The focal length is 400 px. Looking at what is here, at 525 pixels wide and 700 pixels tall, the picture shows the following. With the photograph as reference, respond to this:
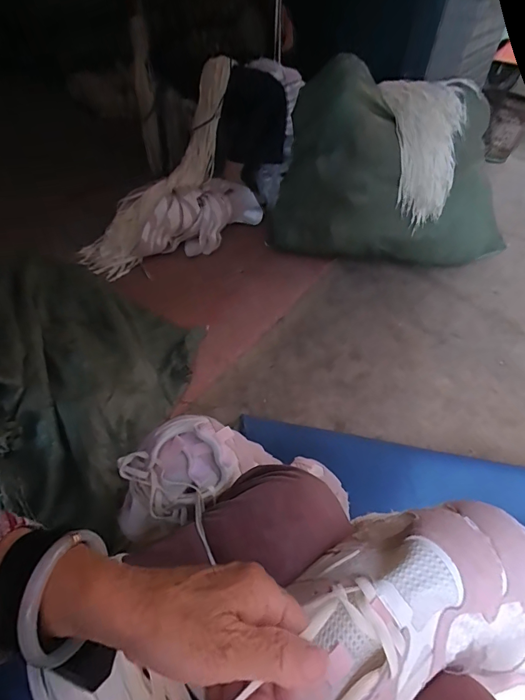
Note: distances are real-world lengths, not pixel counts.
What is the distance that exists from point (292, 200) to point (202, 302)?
456 millimetres

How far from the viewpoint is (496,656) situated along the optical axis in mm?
330

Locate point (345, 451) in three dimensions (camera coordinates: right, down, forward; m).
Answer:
(0.182, 0.223, 0.876)

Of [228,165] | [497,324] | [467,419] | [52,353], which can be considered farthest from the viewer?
[228,165]

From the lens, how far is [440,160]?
118.4 cm

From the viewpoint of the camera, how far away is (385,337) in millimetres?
1208

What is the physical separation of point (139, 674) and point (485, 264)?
175.5 centimetres

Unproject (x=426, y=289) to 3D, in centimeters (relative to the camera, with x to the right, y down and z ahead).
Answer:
(57.1, -21.2, 138.7)

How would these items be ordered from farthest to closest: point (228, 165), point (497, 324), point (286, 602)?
point (228, 165)
point (497, 324)
point (286, 602)

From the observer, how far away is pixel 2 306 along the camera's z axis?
992 millimetres

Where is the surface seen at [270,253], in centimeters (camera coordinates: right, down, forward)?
(3.0, -34.0, 140.4)

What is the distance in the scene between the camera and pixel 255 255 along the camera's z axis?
1.40 meters

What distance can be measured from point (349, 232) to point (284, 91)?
27.29 inches

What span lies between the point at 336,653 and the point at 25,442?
61.4 centimetres

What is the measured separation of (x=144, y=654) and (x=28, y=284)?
100.9 cm

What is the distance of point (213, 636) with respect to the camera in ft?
0.65

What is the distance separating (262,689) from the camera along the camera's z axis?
0.717 feet

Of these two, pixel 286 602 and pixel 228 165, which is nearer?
pixel 286 602

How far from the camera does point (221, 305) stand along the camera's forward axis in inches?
49.20

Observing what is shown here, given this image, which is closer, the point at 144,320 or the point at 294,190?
the point at 144,320

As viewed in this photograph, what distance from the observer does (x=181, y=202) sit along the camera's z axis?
1336 mm

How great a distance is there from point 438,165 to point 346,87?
1.186 ft

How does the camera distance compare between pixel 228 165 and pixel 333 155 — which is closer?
pixel 333 155
